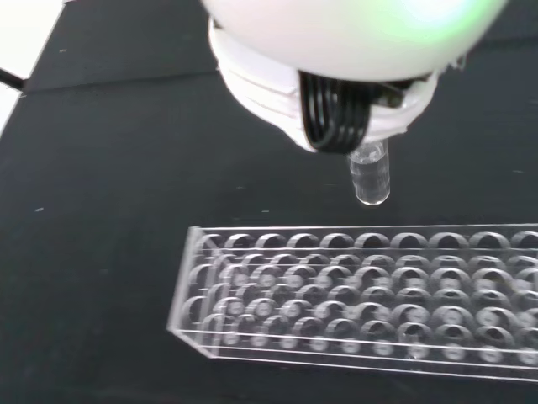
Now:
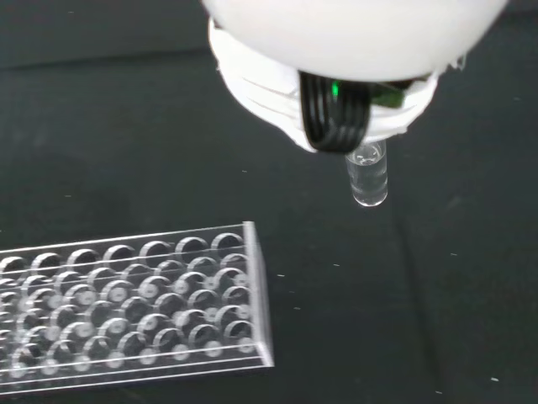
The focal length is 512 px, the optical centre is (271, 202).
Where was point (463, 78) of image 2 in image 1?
out of view
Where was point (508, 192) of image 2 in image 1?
out of view
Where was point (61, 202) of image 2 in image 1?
[325, 188]
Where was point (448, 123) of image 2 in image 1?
out of view
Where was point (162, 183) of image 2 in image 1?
[426, 177]
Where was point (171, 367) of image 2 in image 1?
[442, 364]
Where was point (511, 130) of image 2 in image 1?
out of view
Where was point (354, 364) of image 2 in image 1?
out of view
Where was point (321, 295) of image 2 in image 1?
out of view
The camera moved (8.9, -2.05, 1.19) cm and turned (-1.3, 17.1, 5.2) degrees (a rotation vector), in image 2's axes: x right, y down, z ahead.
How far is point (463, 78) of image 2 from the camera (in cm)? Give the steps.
Same point in image 1: out of view, so can't triangulate
Estimated depth: about 48.1 cm
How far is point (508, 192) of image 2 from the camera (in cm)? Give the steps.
Same point in image 1: out of view, so can't triangulate
Estimated depth: about 42.3 cm
